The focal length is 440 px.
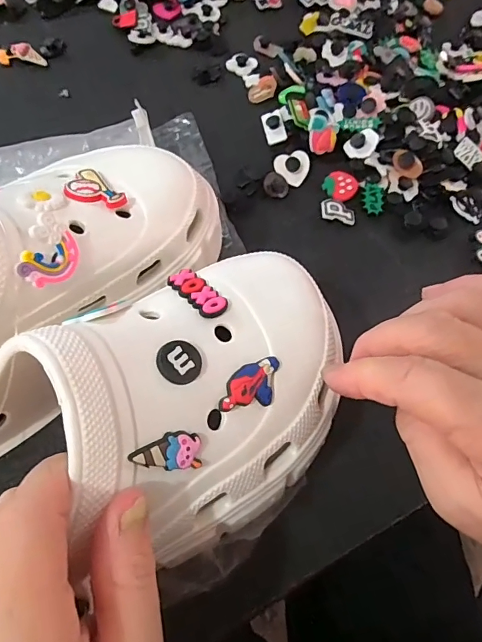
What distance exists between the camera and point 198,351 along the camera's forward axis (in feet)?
0.590

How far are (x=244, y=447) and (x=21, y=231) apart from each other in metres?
0.131

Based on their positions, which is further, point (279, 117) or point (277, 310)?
point (279, 117)

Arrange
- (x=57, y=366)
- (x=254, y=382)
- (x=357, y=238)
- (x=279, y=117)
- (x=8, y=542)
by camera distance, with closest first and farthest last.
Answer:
(x=8, y=542) → (x=57, y=366) → (x=254, y=382) → (x=357, y=238) → (x=279, y=117)

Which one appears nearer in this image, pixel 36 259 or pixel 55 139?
pixel 36 259

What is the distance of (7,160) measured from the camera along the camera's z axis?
32.2 cm

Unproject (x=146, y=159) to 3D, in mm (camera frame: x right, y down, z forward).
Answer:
(-52, -89, 246)

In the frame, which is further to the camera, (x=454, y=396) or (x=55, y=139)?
(x=55, y=139)

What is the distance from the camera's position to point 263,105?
1.285 ft

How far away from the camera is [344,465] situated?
0.837ft

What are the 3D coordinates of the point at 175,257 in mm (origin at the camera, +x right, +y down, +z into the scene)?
(-37, -35, 246)

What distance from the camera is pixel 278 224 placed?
0.329 metres

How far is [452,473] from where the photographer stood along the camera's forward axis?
158 mm

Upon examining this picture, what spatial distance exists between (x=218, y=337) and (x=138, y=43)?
368 mm

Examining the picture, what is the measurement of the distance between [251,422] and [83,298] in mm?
100

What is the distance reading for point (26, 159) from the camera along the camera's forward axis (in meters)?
0.323

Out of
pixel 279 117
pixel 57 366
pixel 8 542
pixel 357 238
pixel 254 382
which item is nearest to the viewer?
pixel 8 542

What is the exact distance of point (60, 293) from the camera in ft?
0.654

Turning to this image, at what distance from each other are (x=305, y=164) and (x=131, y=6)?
0.859 ft

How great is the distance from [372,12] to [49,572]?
0.541 metres

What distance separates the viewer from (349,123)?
371 mm

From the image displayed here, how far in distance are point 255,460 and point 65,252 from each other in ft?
0.404

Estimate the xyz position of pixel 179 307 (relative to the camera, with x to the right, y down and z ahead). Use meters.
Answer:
(-0.027, -0.006, 0.193)
